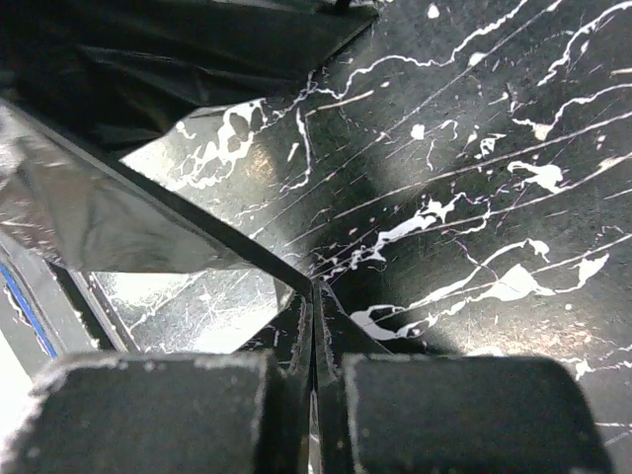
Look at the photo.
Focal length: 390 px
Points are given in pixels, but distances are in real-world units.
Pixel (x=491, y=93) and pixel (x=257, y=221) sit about 134 millimetres from each other.
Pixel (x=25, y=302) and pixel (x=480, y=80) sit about 400 millimetres from each other.
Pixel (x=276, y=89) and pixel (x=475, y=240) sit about 122 millimetres from each other.
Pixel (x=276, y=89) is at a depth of 195 millimetres.
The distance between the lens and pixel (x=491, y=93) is 158 millimetres.
